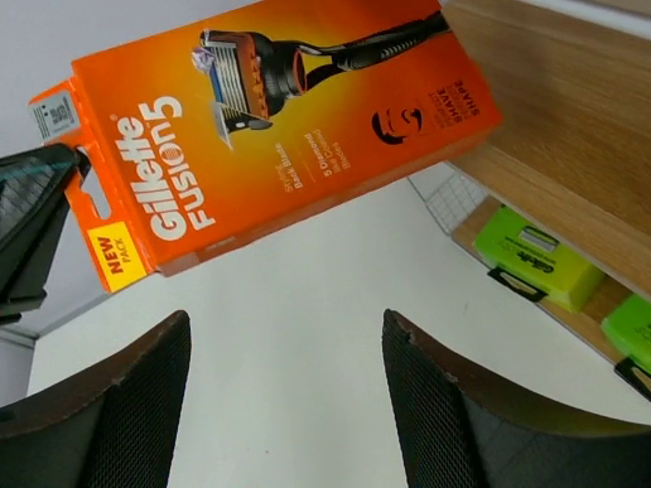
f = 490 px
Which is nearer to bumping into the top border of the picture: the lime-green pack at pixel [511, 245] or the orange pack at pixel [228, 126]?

the orange pack

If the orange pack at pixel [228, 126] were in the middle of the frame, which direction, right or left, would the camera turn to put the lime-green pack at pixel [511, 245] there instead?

right

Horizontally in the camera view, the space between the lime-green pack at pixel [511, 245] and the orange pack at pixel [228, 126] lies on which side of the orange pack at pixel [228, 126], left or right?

right

